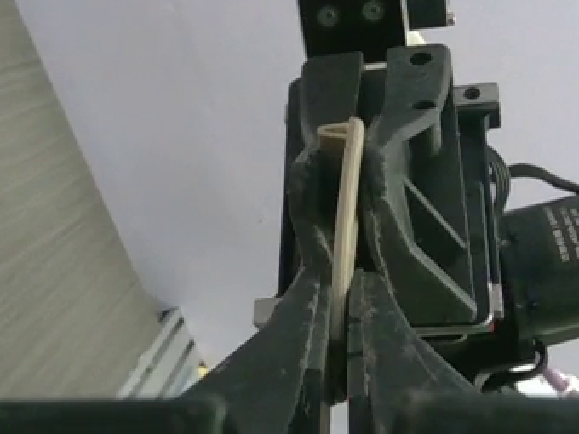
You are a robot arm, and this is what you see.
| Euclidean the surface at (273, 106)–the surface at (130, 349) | 0.275 meters |
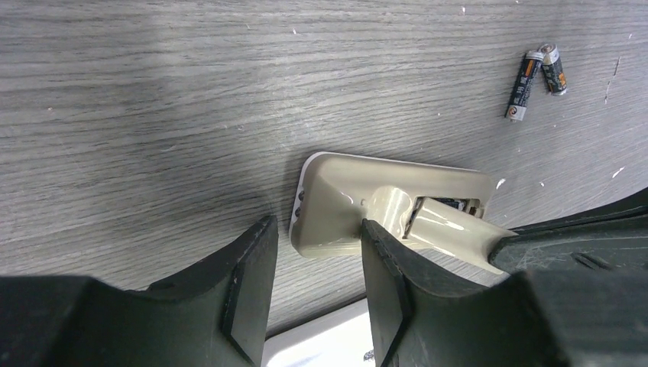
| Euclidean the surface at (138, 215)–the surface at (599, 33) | 0.323 meters |
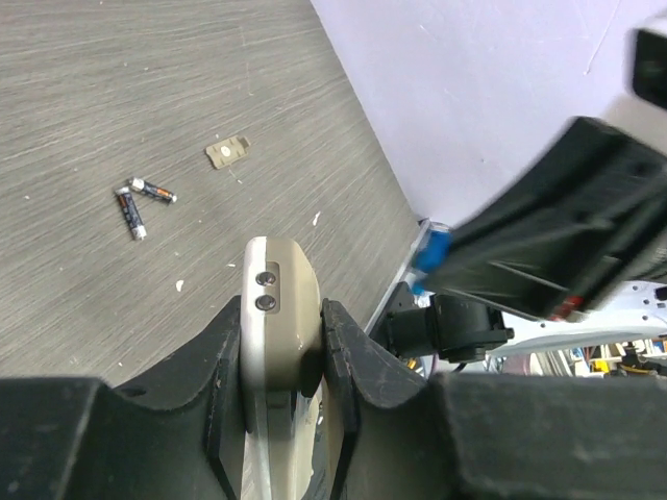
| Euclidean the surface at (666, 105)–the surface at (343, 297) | 0.385 meters |
